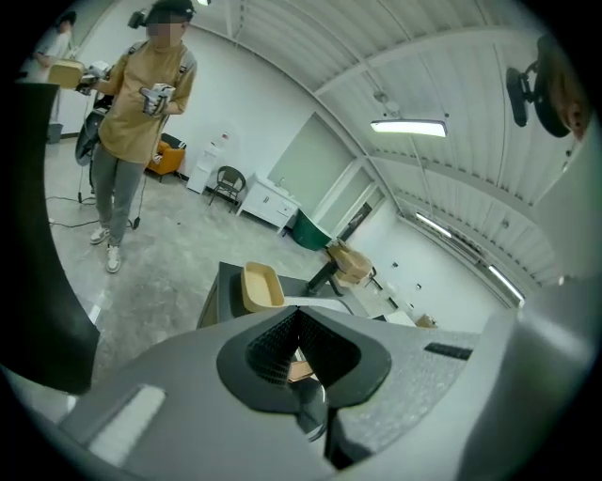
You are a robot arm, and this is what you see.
Operator: Compare the depth of the point at (360, 159) and the point at (369, 132). Which is farther? Reply in plain English.
Robot: Seen from the camera, of the point at (360, 159) and the point at (369, 132) the further one is the point at (360, 159).
Operator: How distant is the point at (360, 159) from the point at (369, 132)? Roughly is fine. Reply in plain English.
Robot: The distance of the point at (369, 132) from the point at (360, 159) is about 0.8 meters.
Operator: The point at (271, 217) — depth? Roughly is fine. Reply in plain English.
Robot: The depth of the point at (271, 217) is 2.8 meters.
Operator: How far does the camera sit from the point at (411, 199)? Roughly is fine. Reply in plain English.
Robot: The point at (411, 199) is at a depth of 3.3 meters.
Operator: Which has more distance from the camera: the point at (261, 199) or the point at (405, 183)? Reply in plain English.
Robot: Seen from the camera, of the point at (405, 183) and the point at (261, 199) the further one is the point at (405, 183).
